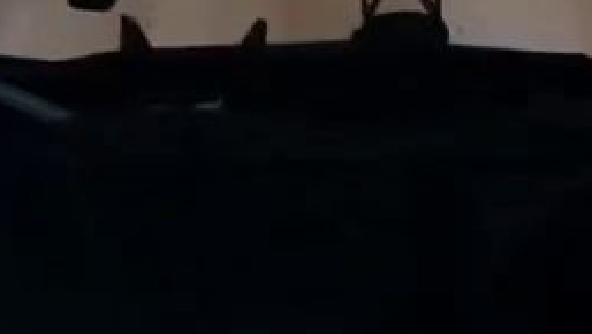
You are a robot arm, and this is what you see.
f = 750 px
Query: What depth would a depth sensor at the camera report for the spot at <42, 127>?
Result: 15.7 centimetres
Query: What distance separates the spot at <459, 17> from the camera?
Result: 24.5 centimetres
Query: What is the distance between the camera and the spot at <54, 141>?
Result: 15.4 centimetres
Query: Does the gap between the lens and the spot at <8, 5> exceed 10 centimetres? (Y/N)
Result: Y
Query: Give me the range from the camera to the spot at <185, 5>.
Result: 25.8 centimetres
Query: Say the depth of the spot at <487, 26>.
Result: 24.1 centimetres
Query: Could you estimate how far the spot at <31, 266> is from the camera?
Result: 14.0 centimetres
